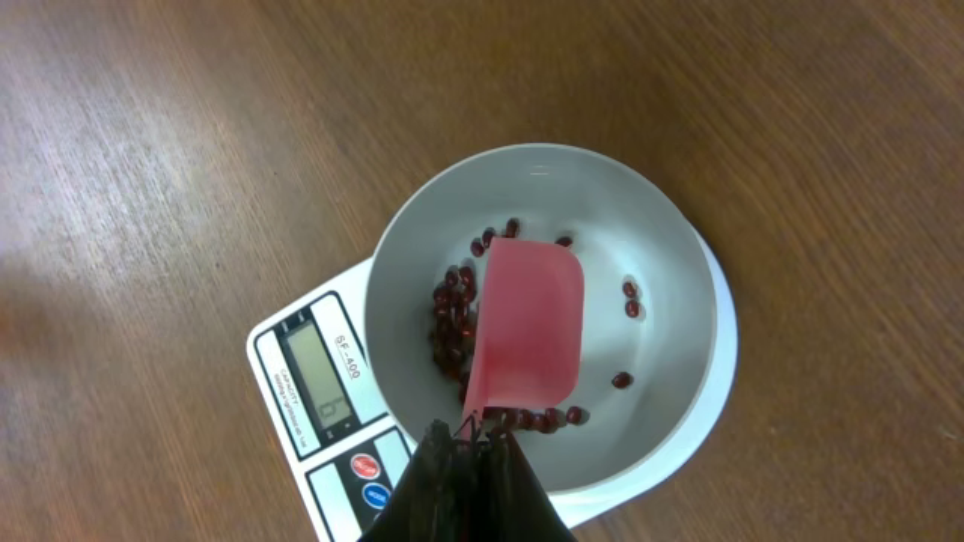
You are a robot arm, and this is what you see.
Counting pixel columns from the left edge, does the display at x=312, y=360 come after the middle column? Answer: No
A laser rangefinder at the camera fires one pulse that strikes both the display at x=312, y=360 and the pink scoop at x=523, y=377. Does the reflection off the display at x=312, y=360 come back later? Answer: Yes
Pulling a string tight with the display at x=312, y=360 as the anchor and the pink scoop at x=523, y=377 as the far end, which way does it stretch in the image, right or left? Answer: Right
